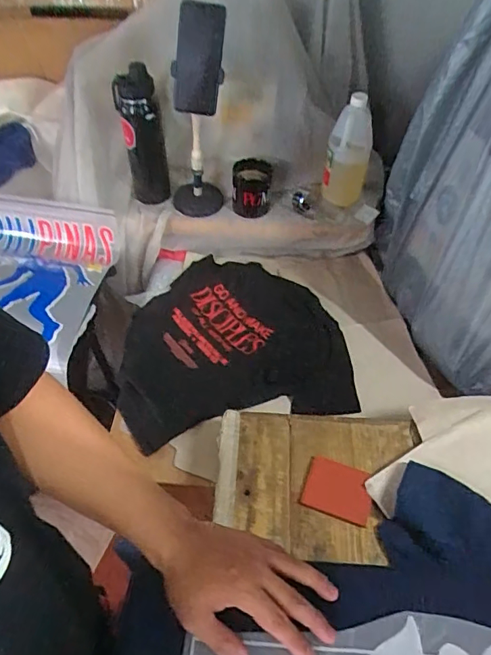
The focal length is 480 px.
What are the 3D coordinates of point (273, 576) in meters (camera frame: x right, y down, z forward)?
(0.027, 0.235, 0.458)

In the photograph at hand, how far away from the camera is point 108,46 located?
970 mm

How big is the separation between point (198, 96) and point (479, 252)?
1.772 ft

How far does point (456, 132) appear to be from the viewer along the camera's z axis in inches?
31.31

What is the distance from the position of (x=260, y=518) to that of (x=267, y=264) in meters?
0.66

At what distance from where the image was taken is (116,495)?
0.43m

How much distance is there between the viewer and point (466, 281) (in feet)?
2.69

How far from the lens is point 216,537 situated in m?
0.47

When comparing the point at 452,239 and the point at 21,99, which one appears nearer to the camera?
the point at 452,239

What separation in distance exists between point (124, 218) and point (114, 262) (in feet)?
0.33

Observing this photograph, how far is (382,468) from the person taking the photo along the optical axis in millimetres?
704

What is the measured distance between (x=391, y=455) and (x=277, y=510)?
192 mm

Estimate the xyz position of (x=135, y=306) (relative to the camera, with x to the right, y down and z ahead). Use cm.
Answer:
(-25.1, -4.7, 110.8)

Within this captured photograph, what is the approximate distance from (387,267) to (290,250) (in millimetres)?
227

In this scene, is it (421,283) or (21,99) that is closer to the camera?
(421,283)

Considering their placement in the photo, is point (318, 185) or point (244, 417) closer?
point (244, 417)

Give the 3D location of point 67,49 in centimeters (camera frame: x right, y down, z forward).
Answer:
(-38.4, -59.9, 104.3)

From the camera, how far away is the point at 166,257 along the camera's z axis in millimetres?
1154

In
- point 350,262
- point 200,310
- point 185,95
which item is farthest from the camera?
point 350,262

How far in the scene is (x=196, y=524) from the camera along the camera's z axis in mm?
473

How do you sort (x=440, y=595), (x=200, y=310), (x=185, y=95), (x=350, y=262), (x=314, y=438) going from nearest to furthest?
(x=440, y=595)
(x=314, y=438)
(x=185, y=95)
(x=200, y=310)
(x=350, y=262)

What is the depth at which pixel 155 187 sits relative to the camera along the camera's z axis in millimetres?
1079

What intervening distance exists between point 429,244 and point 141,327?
65.1 cm
